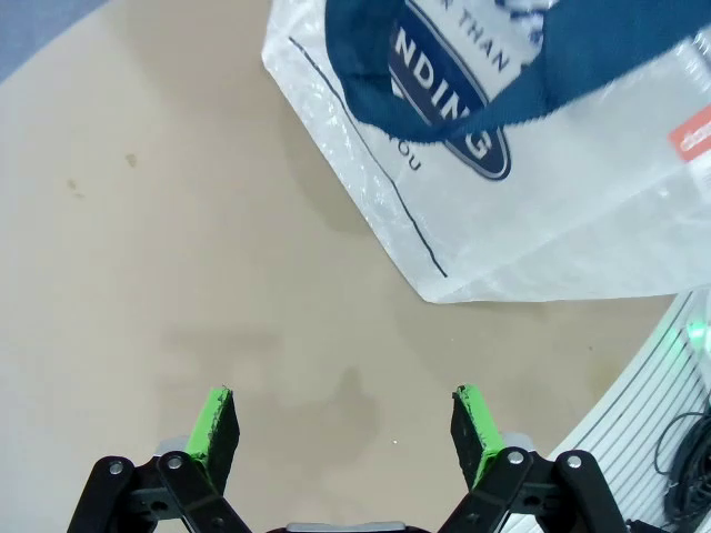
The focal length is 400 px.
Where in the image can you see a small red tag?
(691, 134)

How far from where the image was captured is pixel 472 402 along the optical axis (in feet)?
0.401

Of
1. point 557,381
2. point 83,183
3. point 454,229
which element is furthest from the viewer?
point 557,381

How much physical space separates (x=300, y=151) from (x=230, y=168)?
5.6 cm

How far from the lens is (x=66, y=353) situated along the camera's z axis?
0.860 ft

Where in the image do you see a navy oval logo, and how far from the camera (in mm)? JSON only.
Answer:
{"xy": [491, 157], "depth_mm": 181}

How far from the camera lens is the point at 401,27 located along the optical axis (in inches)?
6.73

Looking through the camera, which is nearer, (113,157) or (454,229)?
(454,229)

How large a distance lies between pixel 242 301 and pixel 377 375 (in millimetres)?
116

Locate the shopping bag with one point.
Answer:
[578,223]

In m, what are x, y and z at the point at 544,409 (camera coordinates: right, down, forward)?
(0.182, 0.124, 0.328)

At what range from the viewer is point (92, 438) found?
260mm

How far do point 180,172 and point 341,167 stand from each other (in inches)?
4.92

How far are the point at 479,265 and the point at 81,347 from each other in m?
0.297

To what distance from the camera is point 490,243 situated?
221 millimetres

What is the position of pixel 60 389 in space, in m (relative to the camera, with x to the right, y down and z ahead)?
(-0.232, 0.092, 0.259)

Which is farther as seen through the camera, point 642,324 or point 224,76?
point 642,324

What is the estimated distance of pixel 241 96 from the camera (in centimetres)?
29.8

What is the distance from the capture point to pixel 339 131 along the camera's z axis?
27.6 centimetres

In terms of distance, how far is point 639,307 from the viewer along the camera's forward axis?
353 mm
